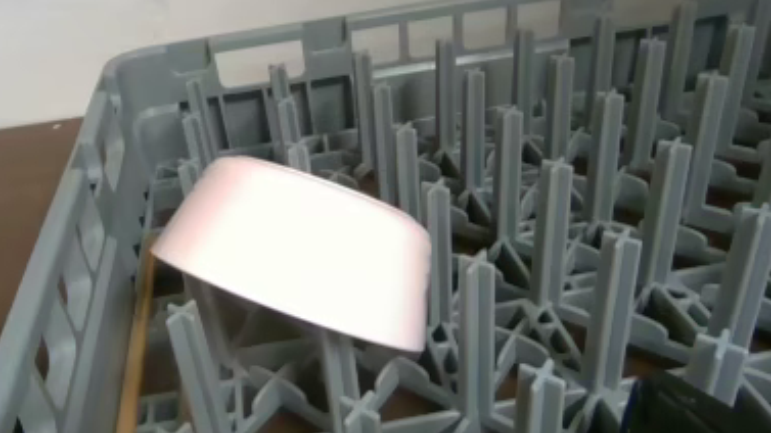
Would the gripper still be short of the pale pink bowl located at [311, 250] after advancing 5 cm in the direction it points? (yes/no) Yes
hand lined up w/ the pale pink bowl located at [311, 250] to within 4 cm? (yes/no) No
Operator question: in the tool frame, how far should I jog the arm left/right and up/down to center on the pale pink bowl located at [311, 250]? Right: 0.5 cm, then down: 5.6 cm
